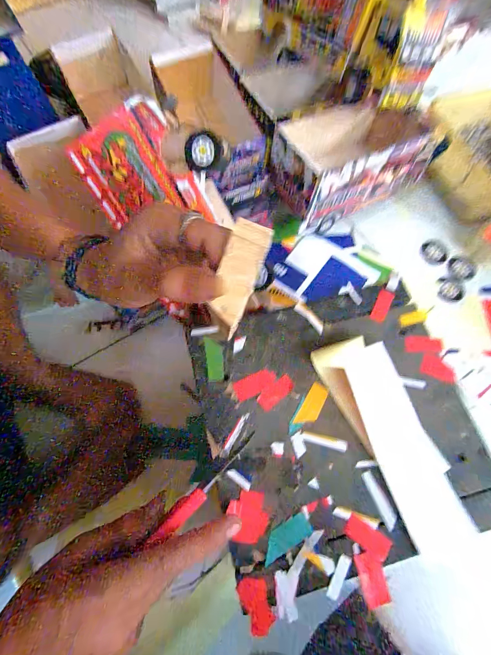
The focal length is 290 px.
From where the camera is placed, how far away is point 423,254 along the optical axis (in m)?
0.600

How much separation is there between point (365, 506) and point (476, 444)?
5.26 inches

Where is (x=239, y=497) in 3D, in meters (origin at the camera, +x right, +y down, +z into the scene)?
(-0.006, 0.164, 0.281)

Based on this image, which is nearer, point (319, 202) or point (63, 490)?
point (63, 490)

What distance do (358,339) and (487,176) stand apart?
22.12 inches

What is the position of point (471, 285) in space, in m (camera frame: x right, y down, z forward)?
(0.450, -0.084, 0.578)

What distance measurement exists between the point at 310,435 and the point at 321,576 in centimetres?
11.9

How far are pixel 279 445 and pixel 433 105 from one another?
27.86 inches

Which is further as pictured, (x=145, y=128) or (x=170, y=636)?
(x=170, y=636)

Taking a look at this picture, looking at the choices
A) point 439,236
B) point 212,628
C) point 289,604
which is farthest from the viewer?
point 439,236

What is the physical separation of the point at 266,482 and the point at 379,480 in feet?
0.369

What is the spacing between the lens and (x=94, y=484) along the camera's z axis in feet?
0.900

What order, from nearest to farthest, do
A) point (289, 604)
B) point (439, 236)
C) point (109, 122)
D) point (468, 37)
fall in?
1. point (289, 604)
2. point (109, 122)
3. point (439, 236)
4. point (468, 37)

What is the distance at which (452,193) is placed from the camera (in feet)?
1.974

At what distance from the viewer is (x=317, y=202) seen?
1.618 feet

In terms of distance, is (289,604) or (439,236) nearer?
(289,604)

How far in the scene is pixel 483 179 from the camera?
59.0 cm

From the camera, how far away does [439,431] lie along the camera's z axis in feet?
0.993

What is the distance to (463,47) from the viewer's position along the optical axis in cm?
81.1

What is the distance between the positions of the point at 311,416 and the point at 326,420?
0.015 meters

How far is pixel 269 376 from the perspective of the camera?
0.323 meters

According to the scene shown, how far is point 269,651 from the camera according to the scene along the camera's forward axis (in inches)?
15.11

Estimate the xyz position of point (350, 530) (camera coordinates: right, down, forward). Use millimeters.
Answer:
(98, 189, 270)
